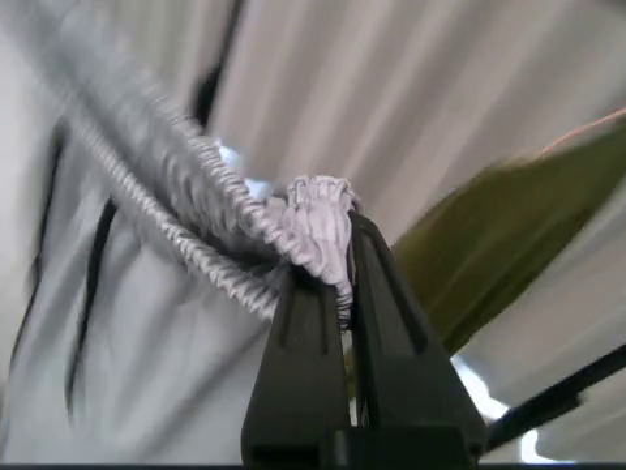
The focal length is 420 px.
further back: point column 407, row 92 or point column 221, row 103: point column 221, row 103
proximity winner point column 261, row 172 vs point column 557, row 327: point column 557, row 327
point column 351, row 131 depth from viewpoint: 1.39 meters
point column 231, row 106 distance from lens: 1.67 meters
